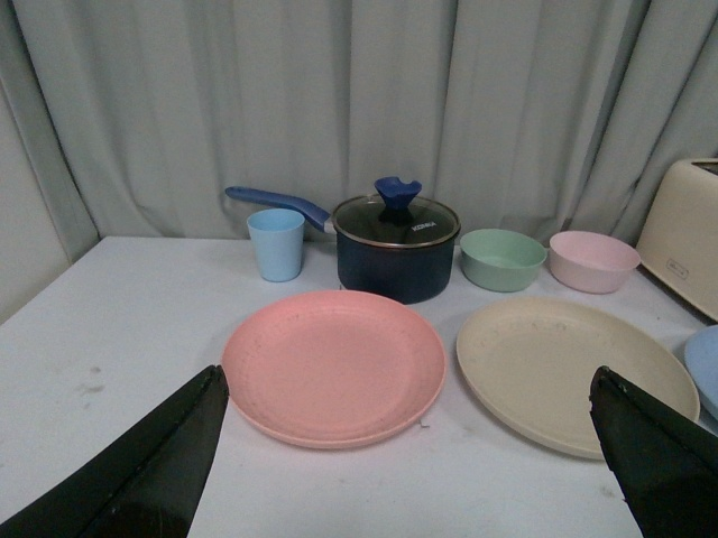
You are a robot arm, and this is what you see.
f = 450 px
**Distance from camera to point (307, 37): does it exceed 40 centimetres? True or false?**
True

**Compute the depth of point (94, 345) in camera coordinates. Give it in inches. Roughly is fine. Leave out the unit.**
20

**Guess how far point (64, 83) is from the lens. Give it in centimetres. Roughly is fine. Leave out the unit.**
57

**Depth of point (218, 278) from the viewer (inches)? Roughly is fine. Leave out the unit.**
25

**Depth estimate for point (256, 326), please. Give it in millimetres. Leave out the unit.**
495

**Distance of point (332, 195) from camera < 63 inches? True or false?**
True

